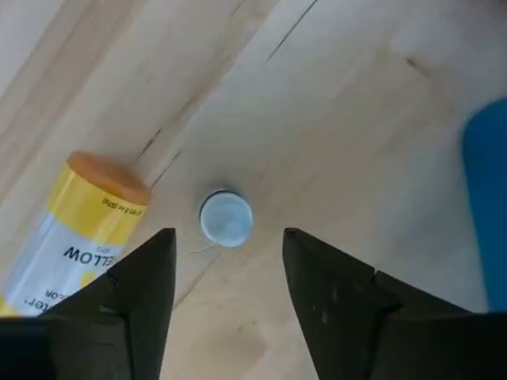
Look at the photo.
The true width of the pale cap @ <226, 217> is 0.020 meters.
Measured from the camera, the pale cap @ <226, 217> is 0.129 meters away.
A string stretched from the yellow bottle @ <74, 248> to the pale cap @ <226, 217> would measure 0.055 meters.
